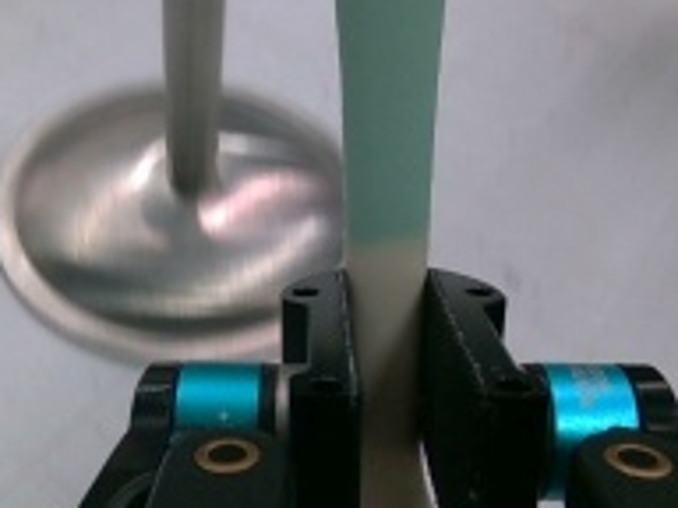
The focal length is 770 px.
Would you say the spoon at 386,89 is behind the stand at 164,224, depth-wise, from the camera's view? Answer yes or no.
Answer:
no
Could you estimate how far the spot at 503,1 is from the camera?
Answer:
44.2 cm.
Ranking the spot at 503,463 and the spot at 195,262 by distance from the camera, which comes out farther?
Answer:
That's the spot at 195,262.
